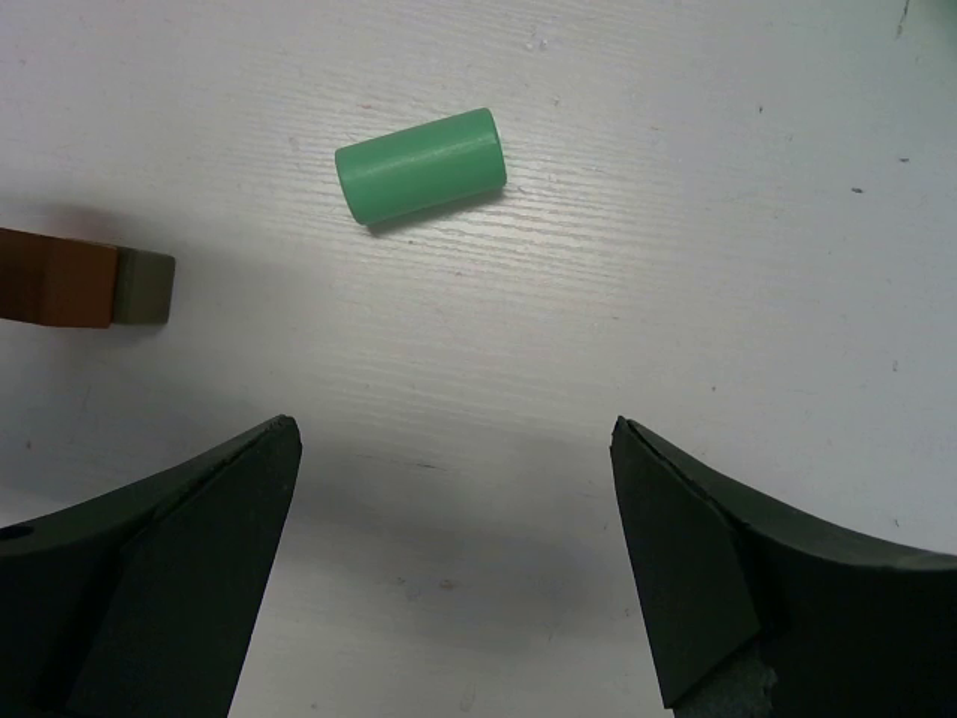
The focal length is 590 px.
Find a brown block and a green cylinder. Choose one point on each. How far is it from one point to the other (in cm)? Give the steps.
Brown block: at (57, 283), depth ≈ 19.4 cm
Green cylinder: at (443, 160), depth ≈ 21.1 cm
Offset across the image ≈ 13.7 cm
Depth offset = 21.1 − 19.4 = 1.7 cm
Straight-line distance = √(offset across the image² + depth offset²) = √(13.7² + 1.7²) = 13.8 cm
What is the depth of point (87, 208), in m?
0.241
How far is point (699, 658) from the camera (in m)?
0.092
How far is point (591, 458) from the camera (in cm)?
24.4
